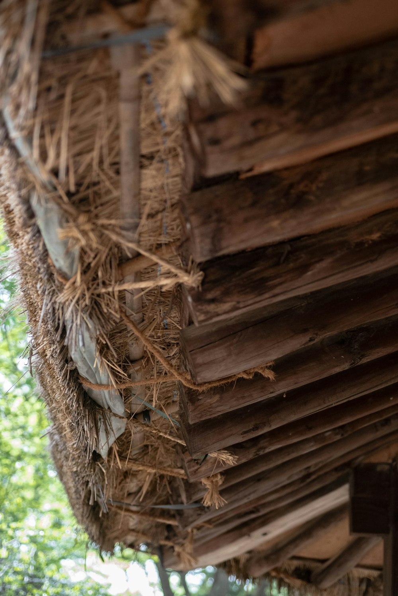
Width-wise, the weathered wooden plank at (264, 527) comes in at 0.3 ft.
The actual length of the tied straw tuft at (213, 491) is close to 0.3 ft.
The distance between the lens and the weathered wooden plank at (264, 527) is 10.5 ft.
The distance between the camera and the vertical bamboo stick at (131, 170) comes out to 5.8 ft.
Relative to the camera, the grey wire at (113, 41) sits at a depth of 5.2 ft.
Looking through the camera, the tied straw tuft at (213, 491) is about 8.0 ft away.
